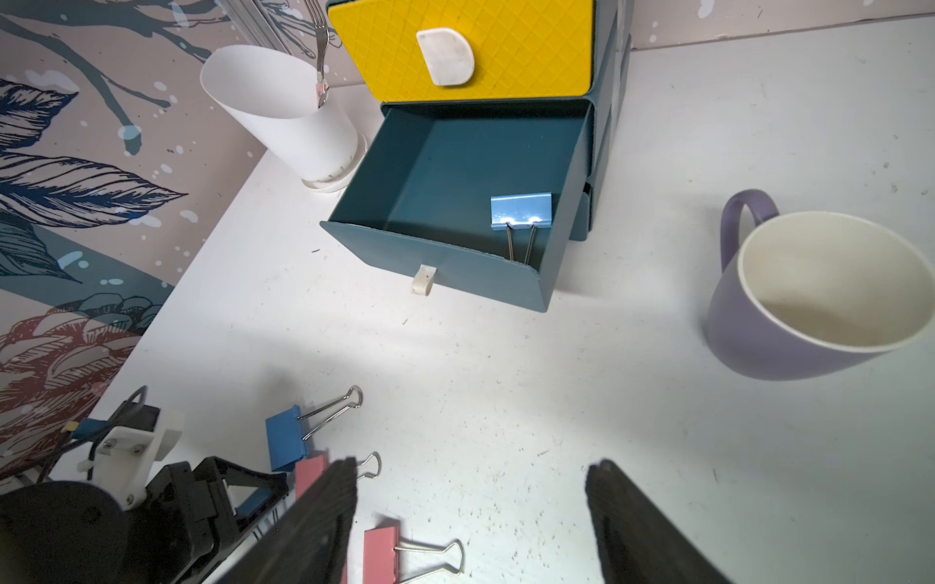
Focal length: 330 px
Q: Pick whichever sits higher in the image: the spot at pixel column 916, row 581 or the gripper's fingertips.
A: The gripper's fingertips
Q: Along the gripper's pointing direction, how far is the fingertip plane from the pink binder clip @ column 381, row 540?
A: 91 mm
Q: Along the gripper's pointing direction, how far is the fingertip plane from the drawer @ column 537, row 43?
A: 179 mm
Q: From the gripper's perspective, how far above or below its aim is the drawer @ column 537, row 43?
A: Up by 124 mm
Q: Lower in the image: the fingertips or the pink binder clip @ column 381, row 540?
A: The pink binder clip @ column 381, row 540
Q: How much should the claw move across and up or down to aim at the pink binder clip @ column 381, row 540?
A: Left by 72 mm and down by 203 mm
